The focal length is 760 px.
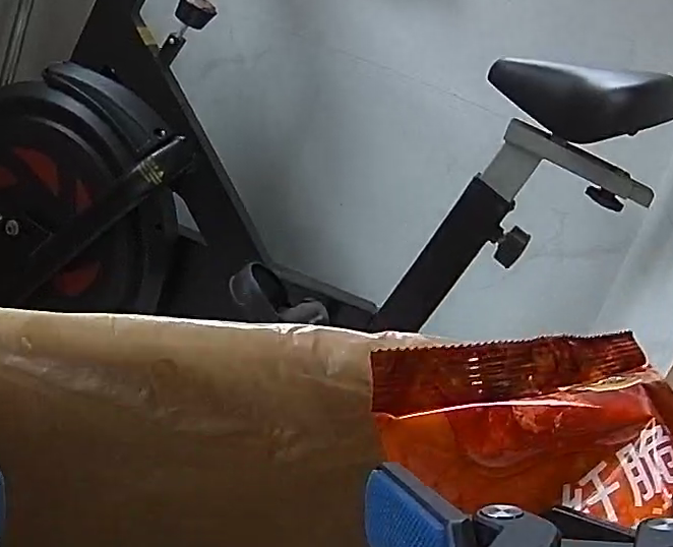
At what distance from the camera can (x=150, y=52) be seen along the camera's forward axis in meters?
1.038

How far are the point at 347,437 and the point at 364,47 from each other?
102.4cm

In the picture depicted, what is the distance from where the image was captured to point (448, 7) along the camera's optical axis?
1.159m

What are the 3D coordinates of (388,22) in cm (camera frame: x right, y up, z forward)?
(9.6, 40.6, 119.7)

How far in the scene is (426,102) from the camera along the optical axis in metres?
1.214

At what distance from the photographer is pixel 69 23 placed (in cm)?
135.3

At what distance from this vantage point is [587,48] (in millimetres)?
1106

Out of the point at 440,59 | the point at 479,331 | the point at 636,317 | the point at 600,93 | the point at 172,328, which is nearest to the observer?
the point at 172,328

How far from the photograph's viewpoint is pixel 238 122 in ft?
4.400

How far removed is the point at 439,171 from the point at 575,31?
1.065 ft

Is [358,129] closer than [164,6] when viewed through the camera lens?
No

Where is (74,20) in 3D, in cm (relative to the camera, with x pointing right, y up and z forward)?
(-48.8, 49.3, 134.6)

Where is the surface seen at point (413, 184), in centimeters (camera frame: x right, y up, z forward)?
(13.0, 14.7, 126.0)

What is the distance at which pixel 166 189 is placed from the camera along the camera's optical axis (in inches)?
43.30

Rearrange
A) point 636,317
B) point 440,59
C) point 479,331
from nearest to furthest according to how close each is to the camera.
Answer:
point 636,317 < point 440,59 < point 479,331

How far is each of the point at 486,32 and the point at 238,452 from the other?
3.325 feet

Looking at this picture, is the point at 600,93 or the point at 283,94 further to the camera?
the point at 283,94

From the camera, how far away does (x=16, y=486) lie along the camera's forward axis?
253mm

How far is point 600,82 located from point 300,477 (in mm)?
668

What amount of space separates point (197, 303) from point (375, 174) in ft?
1.222

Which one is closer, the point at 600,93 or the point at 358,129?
the point at 600,93

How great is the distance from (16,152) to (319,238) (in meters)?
0.542

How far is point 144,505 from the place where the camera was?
0.280m
